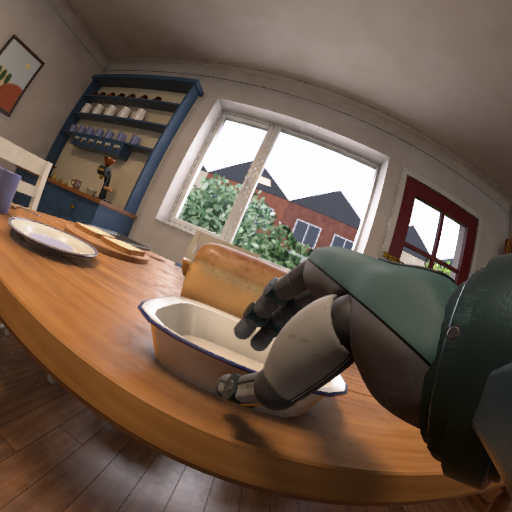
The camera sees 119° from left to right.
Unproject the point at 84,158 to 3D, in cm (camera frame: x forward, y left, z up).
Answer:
(182.8, 162.8, 92.6)

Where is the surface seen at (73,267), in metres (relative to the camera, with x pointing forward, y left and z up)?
(0.303, 0.276, -0.017)

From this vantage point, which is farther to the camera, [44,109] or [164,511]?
[44,109]

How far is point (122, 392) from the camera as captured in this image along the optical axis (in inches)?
5.12

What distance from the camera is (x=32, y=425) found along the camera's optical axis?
482mm

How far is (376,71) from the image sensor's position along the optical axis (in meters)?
1.23

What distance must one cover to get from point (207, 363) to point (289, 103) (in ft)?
6.87

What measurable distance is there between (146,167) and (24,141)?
1558 mm

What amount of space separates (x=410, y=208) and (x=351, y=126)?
80.2 centimetres

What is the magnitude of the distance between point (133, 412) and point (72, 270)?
0.844ft

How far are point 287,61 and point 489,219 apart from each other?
2.26 metres

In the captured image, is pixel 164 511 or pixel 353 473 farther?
pixel 164 511

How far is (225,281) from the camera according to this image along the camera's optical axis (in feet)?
1.24

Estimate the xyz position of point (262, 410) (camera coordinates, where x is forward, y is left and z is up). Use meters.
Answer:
(0.170, -0.005, -0.123)

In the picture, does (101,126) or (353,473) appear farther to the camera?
(101,126)

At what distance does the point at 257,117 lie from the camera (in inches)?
75.57

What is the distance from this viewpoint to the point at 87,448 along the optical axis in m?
0.56

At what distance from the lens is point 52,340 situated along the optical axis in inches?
5.37

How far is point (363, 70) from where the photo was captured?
50.35 inches

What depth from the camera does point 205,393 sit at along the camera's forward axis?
0.17 metres

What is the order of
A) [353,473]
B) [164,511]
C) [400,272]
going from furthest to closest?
[164,511] → [353,473] → [400,272]

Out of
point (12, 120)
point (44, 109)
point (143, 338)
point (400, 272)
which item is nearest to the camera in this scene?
point (400, 272)

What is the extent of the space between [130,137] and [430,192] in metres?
2.58
